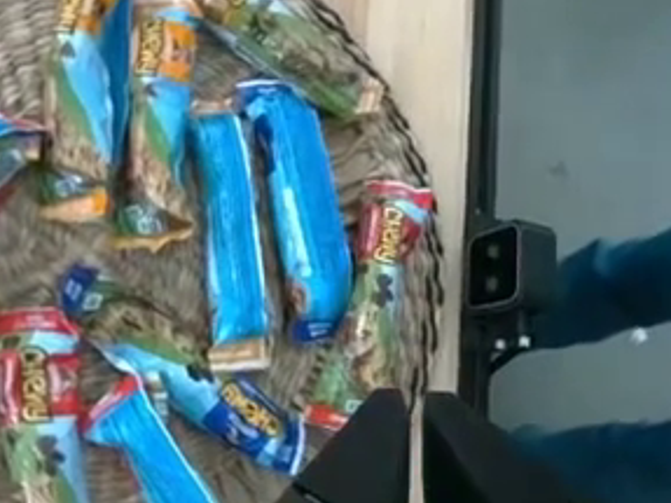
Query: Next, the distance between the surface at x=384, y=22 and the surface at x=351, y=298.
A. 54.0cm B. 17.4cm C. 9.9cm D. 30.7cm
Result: B
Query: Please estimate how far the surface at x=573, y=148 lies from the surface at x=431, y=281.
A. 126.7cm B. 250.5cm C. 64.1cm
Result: A
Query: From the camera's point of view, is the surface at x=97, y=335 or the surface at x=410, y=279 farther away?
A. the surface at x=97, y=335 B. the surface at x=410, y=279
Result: B
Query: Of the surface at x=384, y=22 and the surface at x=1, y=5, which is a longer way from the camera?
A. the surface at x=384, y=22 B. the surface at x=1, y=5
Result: A
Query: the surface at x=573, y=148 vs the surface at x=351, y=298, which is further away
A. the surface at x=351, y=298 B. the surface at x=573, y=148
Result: B
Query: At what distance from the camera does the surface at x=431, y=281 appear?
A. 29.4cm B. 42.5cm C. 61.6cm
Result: B
